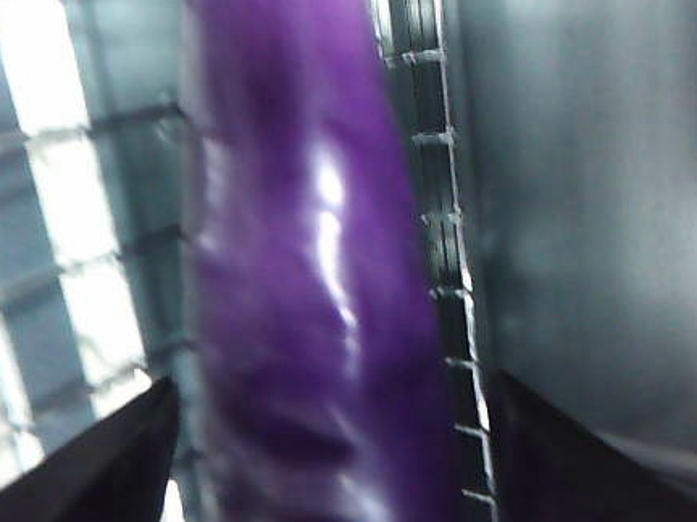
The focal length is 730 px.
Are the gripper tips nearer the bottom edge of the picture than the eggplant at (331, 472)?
no
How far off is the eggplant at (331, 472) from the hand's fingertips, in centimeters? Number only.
1.3
